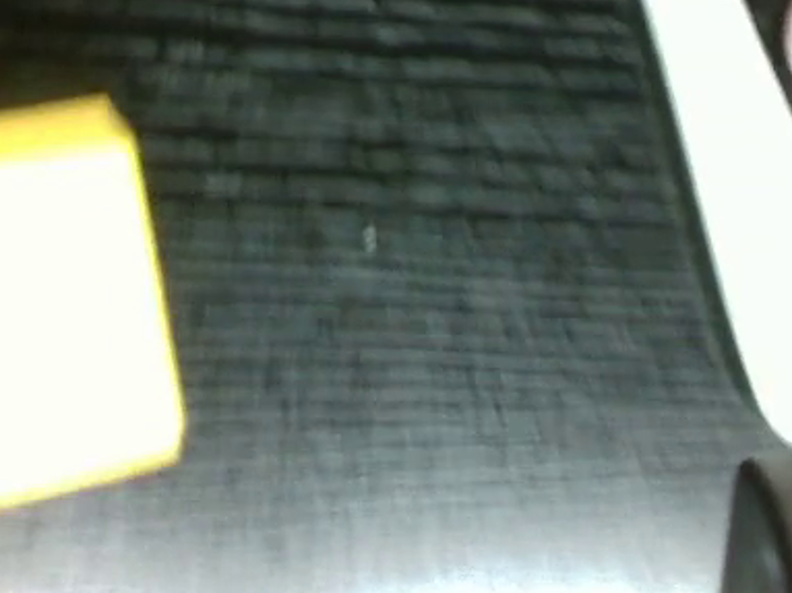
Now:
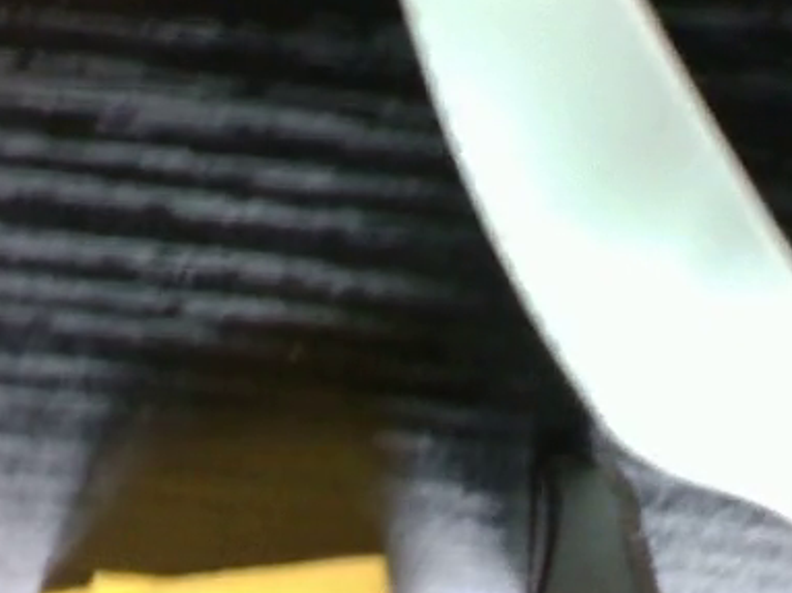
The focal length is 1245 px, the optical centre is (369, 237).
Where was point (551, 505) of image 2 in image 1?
on the gripper
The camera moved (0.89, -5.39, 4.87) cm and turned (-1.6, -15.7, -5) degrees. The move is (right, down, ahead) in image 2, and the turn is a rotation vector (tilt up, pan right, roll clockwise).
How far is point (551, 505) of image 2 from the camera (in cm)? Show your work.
Match in image 1: it moves with the camera, so can't triangulate
Depth by eye ≈ 10.1 cm
